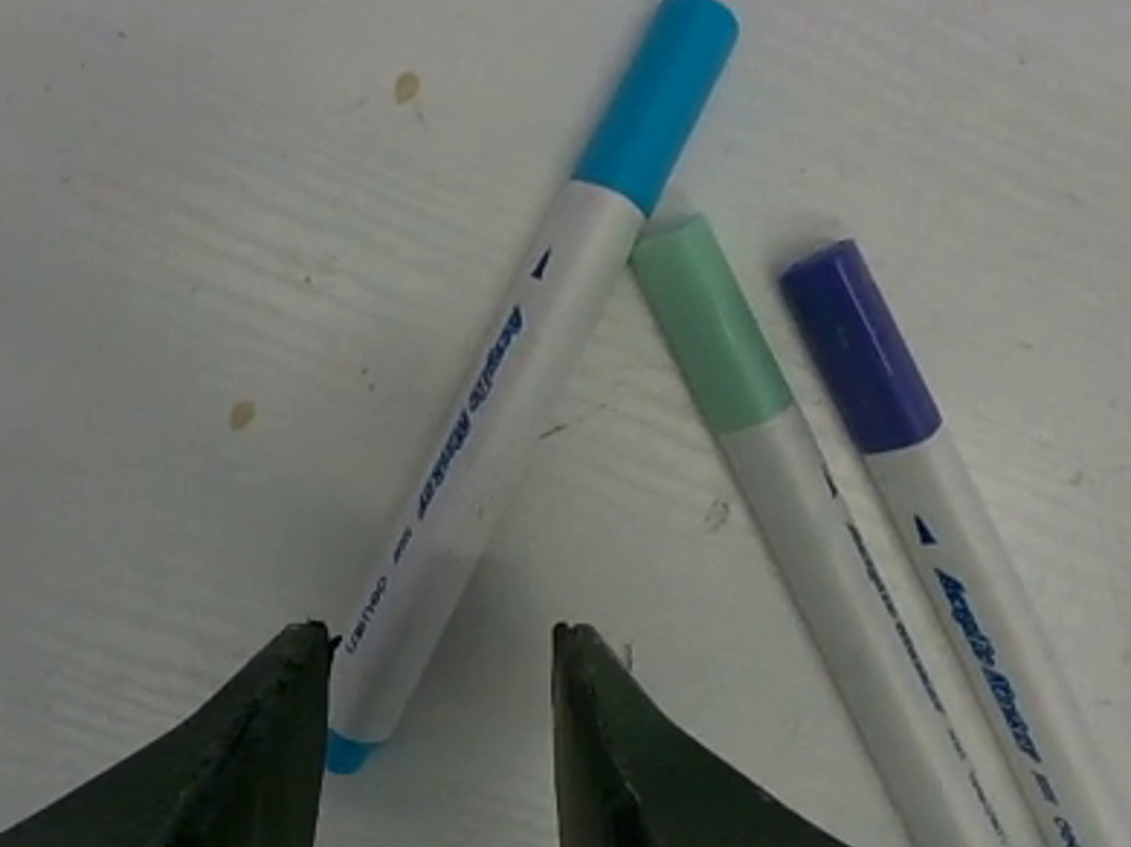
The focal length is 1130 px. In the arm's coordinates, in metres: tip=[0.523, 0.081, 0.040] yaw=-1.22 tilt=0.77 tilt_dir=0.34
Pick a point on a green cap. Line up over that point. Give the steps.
Green cap: at (711, 323)
Going straight down, the gripper lands at: (461, 609)
Gap right in the picture ≈ 0.036 m
Gap up in the picture ≈ 0.042 m
Picture right, in the arm's axes = (cos(yaw), sin(yaw)) = (cos(-1.22), sin(-1.22)) = (0.344, -0.939)
Picture up, in the arm's axes = (-sin(yaw), cos(yaw)) = (0.939, 0.344)
Move = gap right * picture right + gap up * picture up = 0.036 * (0.344, -0.939) + 0.042 * (0.939, 0.344) = (0.052, -0.019) m
New position = tip + move = (0.523, 0.081) + (0.052, -0.019) = (0.575, 0.062) m
Distance to move = sqrt(0.052^2 + (-0.019)^2) = 0.055 m
Already lined up (within 0.02 m)? 0.055 >= 0.02, so no
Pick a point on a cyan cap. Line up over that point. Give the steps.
Cyan cap: at (662, 100)
Going straight down, the gripper lands at: (461, 609)
Gap right in the picture ≈ 0.028 m
Gap up in the picture ≈ 0.074 m
Picture right, in the arm's axes = (cos(yaw), sin(yaw)) = (cos(-1.22), sin(-1.22)) = (0.344, -0.939)
Picture up, in the arm's axes = (-sin(yaw), cos(yaw)) = (0.939, 0.344)
Move = gap right * picture right + gap up * picture up = 0.028 * (0.344, -0.939) + 0.074 * (0.939, 0.344) = (0.079, -0.001) m
New position = tip + move = (0.523, 0.081) + (0.079, -0.001) = (0.602, 0.080) m
Distance to move = sqrt(0.079^2 + (-0.001)^2) = 0.079 m
Already lined up (within 0.02 m)? 0.079 >= 0.02, so no
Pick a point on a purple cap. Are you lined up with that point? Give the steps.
Purple cap: at (856, 343)
Going straight down, the gripper lands at: (461, 609)
Gap right in the picture ≈ 0.056 m
Gap up in the picture ≈ 0.040 m
Picture right, in the arm's axes = (cos(yaw), sin(yaw)) = (cos(-1.22), sin(-1.22)) = (0.344, -0.939)
Picture up, in the arm's axes = (-sin(yaw), cos(yaw)) = (0.939, 0.344)
Move = gap right * picture right + gap up * picture up = 0.056 * (0.344, -0.939) + 0.040 * (0.939, 0.344) = (0.057, -0.039) m
New position = tip + move = (0.523, 0.081) + (0.057, -0.039) = (0.580, 0.042) m
Distance to move = sqrt(0.057^2 + (-0.039)^2) = 0.069 m
Lined up (within 0.02 m)? 0.069 >= 0.02, so no
